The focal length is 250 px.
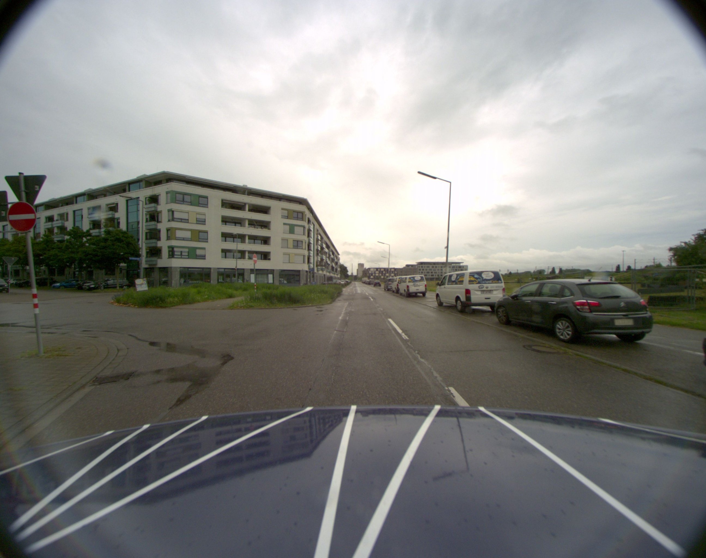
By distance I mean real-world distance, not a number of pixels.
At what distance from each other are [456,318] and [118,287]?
1696 inches

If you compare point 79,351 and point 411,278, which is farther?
point 411,278

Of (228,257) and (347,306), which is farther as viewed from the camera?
(228,257)

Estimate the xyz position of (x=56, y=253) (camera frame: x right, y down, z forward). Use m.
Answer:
(-41.83, -3.96, 34.80)

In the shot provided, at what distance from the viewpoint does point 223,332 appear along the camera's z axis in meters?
8.09

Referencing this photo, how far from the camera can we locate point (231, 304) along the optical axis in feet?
51.8

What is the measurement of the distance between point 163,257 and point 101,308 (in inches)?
1156

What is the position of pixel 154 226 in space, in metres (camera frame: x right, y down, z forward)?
(-31.01, -8.54, 38.50)

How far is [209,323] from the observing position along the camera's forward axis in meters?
9.70

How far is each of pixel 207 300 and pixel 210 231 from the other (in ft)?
94.8

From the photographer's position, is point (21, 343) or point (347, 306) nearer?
point (21, 343)

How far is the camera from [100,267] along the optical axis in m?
37.5

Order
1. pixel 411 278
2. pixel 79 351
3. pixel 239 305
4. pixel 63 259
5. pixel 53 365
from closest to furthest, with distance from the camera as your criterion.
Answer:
1. pixel 53 365
2. pixel 79 351
3. pixel 239 305
4. pixel 411 278
5. pixel 63 259

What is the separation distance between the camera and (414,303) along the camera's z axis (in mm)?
18031

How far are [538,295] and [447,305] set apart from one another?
662cm

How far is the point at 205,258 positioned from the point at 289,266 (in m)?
13.9

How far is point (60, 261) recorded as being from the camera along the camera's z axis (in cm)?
3509

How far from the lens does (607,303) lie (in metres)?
5.50

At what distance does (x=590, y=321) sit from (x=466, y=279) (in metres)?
5.80

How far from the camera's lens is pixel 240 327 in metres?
9.02

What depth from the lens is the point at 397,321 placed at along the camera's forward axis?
995cm

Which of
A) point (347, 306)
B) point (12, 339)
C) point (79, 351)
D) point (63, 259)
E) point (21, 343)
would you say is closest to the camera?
point (79, 351)

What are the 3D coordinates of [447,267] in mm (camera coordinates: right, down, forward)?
(6562, -1030, 17485)
